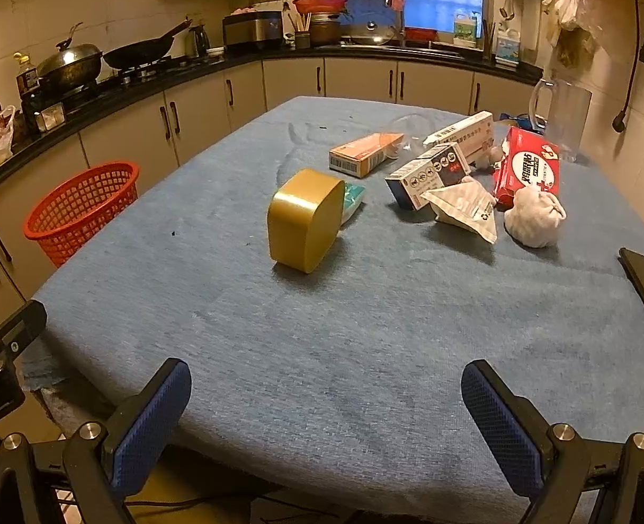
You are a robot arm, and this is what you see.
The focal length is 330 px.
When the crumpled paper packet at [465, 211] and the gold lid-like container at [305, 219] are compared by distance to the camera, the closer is the gold lid-like container.
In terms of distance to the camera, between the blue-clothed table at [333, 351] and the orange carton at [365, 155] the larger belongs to the orange carton.
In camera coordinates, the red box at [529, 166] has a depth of 31.8 cm.
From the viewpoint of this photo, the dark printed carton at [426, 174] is 28.6 cm away.
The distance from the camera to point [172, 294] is 22.9 cm.
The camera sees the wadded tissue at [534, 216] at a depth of 25.2 cm.
